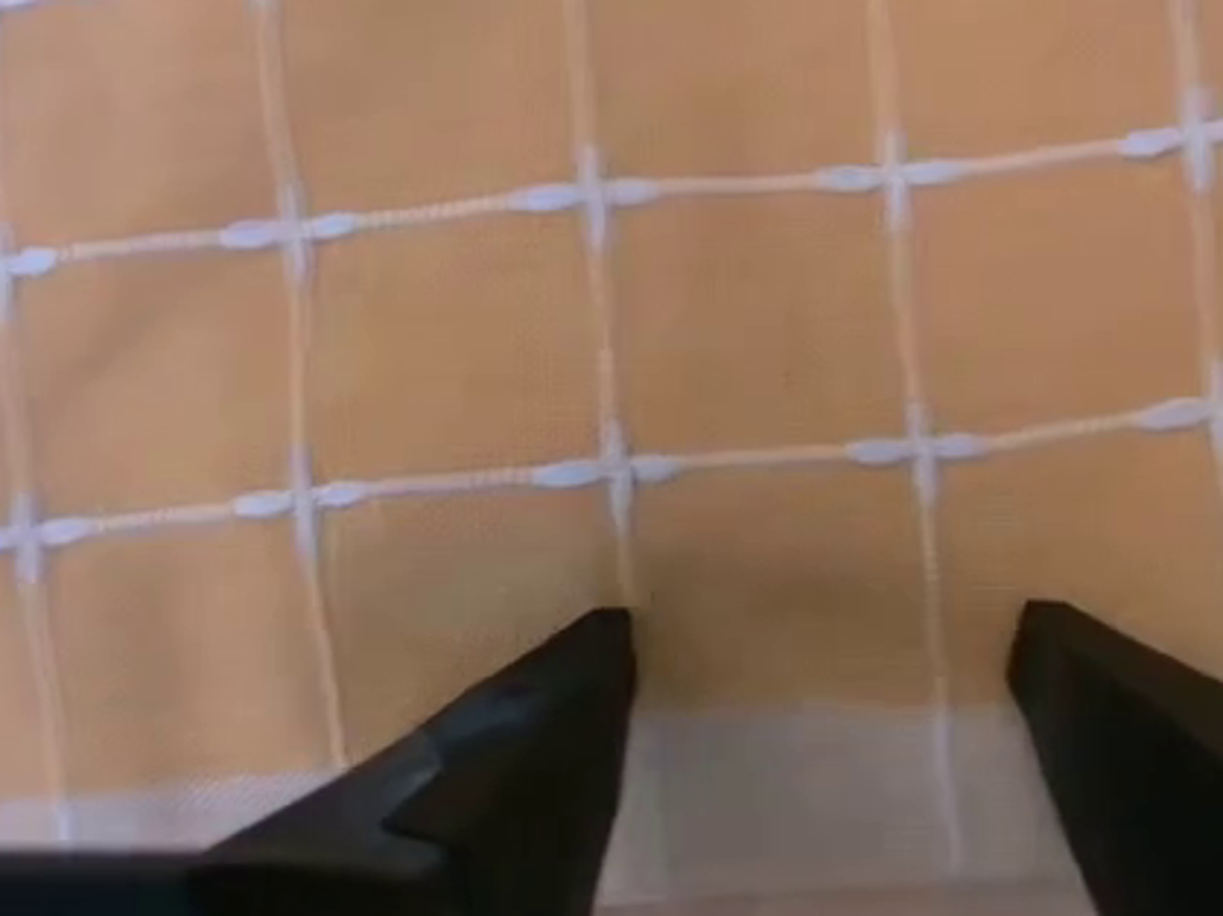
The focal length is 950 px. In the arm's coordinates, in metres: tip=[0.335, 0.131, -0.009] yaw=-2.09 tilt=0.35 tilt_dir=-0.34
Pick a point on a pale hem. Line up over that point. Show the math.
Pale hem: pixel (804, 765)
Going straight down, the gripper lands at: (831, 665)
Error right in the picture ≈ -0.002 m
Error up in the picture ≈ -0.012 m
Picture right, in the arm's axes = (cos(yaw), sin(yaw)) = (cos(-2.09), sin(-2.09)) = (-0.496, -0.868)
Picture up, in the arm's axes = (-sin(yaw), cos(yaw)) = (0.868, -0.496)
Move = error right × picture right + error up × picture up = -0.002 × (-0.496, -0.868) + (-0.012) × (0.868, -0.496) = (-0.009, 0.008) m
Goal = tip + move = (0.335, 0.131) + (-0.009, 0.008) = (0.326, 0.139) m
Distance to move = √((-0.009)² + 0.008²) = 0.012 m
Already lined up (within 0.02 m)? 0.012 < 0.02, so yes
